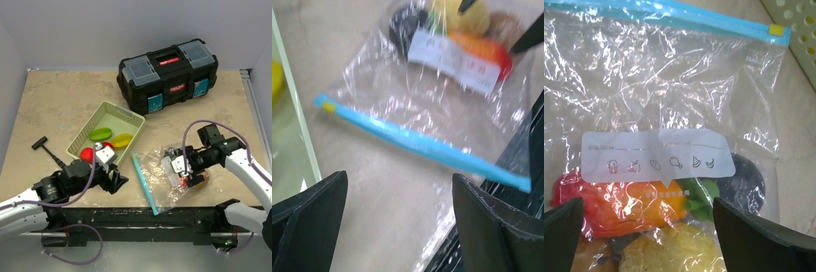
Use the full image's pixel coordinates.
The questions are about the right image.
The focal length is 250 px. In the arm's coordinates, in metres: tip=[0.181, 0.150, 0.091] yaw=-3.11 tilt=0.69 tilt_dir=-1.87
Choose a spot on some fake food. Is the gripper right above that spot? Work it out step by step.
Fake food: pixel (625, 208)
Where the gripper would land: (634, 184)
Offset right in the image ≈ -0.008 m
Offset up in the image ≈ -0.017 m
Image right, in the arm's axes = (cos(yaw), sin(yaw)) = (cos(-3.11), sin(-3.11)) = (-1.000, -0.032)
Image up, in the arm's axes = (-sin(yaw), cos(yaw)) = (0.032, -1.000)
Move = offset right * image right + offset up * image up = -0.008 * (-1.000, -0.032) + (-0.017) * (0.032, -1.000) = (0.007, 0.017) m
Target = tip + move = (0.181, 0.150) + (0.007, 0.017) = (0.188, 0.167) m
Length of the move = sqrt(0.007^2 + 0.017^2) = 0.018 m
Lined up (within 0.02 m)? 0.018 < 0.02, so yes
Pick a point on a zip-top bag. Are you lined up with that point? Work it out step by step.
Zip-top bag: pixel (633, 90)
Where the gripper would land: (634, 184)
Offset right in the image ≈ 0.011 m
Offset up in the image ≈ 0.074 m
Image right, in the arm's axes = (cos(yaw), sin(yaw)) = (cos(-3.11), sin(-3.11)) = (-1.000, -0.032)
Image up, in the arm's axes = (-sin(yaw), cos(yaw)) = (0.032, -1.000)
Move = offset right * image right + offset up * image up = 0.011 * (-1.000, -0.032) + 0.074 * (0.032, -1.000) = (-0.009, -0.074) m
Target = tip + move = (0.181, 0.150) + (-0.009, -0.074) = (0.172, 0.076) m
Length of the move = sqrt((-0.009)^2 + (-0.074)^2) = 0.075 m
Lined up (within 0.02 m)? 0.075 >= 0.02, so no
